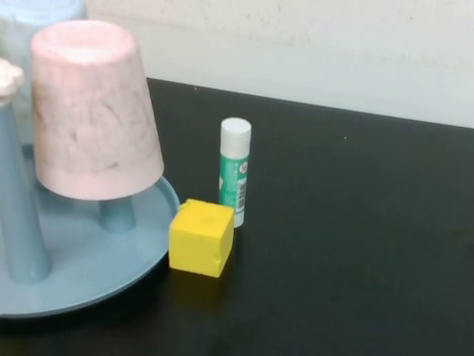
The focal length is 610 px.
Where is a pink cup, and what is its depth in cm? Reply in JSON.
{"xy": [95, 131], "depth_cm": 31.7}
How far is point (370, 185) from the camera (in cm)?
49.0
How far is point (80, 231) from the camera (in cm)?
39.6
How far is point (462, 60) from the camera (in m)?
0.550
